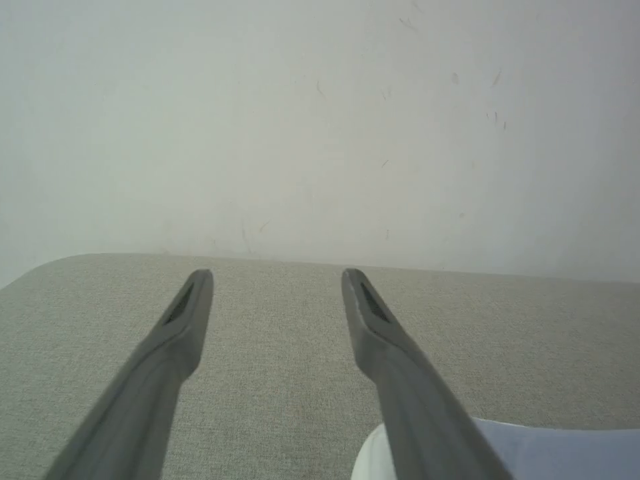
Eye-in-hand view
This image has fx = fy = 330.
How far off is the spot at (293, 319) from the spot at (565, 373) in cm? Answer: 24.3 cm.
How far off is the spot at (19, 32) from the spot at (167, 363) in cm? Answer: 63.8 cm.
How far off is the spot at (613, 368) from the spot at (247, 233) in cm? Answer: 51.6 cm.
